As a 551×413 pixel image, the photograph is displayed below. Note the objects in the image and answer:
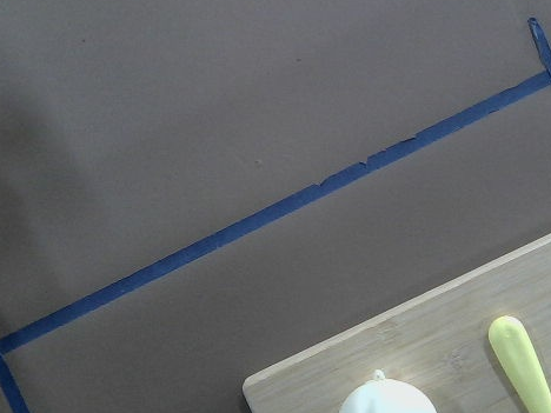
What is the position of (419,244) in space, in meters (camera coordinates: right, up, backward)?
(0.092, -0.024, -0.345)

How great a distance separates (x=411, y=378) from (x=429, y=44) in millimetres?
212

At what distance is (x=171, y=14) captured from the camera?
0.367 meters

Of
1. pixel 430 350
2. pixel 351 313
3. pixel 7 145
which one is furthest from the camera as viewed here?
pixel 7 145

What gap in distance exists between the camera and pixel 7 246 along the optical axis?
0.371m

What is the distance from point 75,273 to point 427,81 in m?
0.261

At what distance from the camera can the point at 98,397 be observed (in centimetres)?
36.1

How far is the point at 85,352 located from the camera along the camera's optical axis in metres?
0.363

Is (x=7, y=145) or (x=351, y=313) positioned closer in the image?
(x=351, y=313)

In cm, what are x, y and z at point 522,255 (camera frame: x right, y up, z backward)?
(15.0, -3.0, -32.4)

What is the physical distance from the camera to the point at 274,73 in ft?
1.177

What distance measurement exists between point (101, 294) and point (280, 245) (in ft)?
0.397

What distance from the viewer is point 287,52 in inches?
14.11

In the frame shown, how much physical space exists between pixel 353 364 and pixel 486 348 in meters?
0.081

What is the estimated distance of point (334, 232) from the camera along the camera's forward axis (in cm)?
35.1

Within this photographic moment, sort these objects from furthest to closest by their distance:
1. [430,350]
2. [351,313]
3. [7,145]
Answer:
[7,145]
[351,313]
[430,350]

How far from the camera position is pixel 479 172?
13.51 inches

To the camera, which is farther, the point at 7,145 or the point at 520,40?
the point at 7,145

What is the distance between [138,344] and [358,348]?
0.142 meters

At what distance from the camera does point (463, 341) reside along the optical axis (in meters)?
0.325

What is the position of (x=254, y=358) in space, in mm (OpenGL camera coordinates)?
(-13, -98, -352)

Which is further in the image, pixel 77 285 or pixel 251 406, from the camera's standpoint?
pixel 77 285
